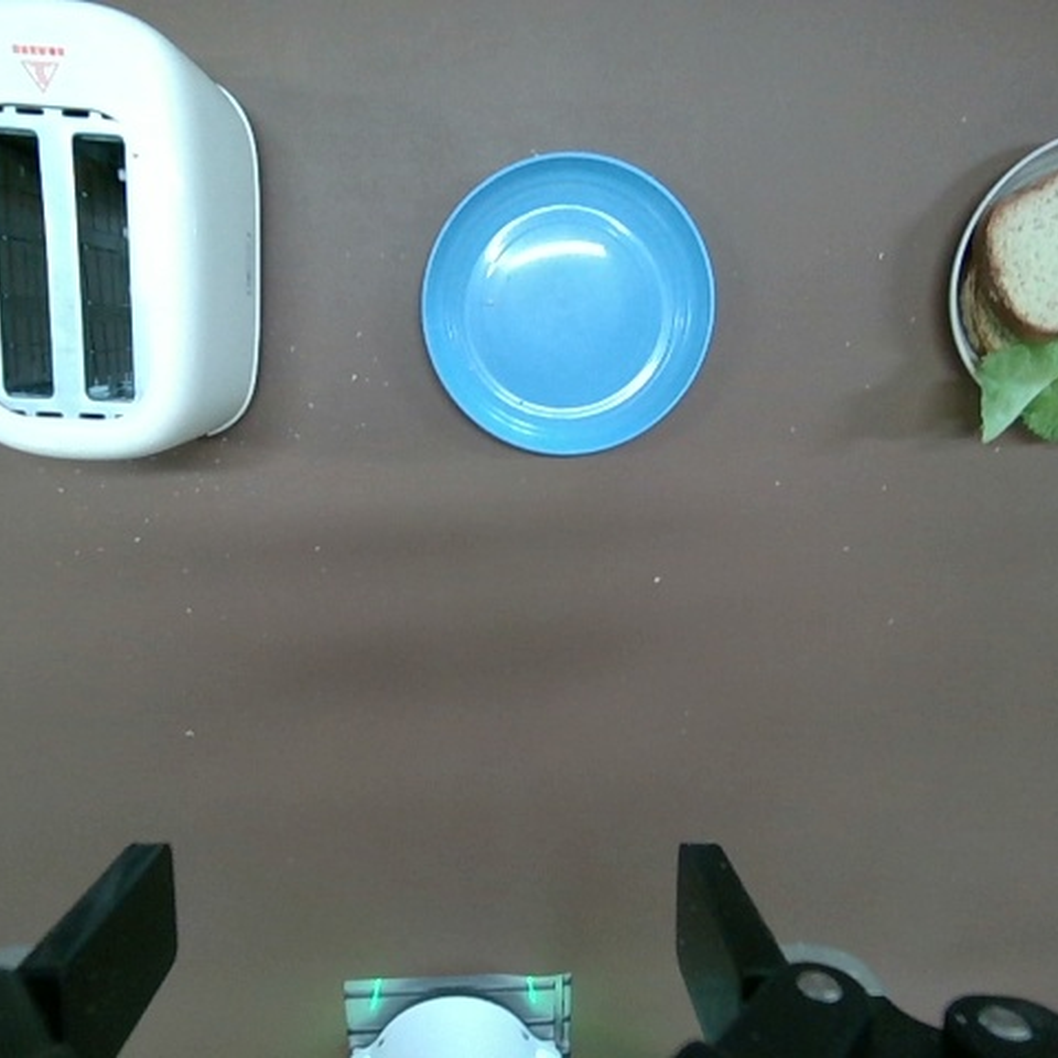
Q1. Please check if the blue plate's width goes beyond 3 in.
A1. yep

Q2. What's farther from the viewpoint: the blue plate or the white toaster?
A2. the blue plate

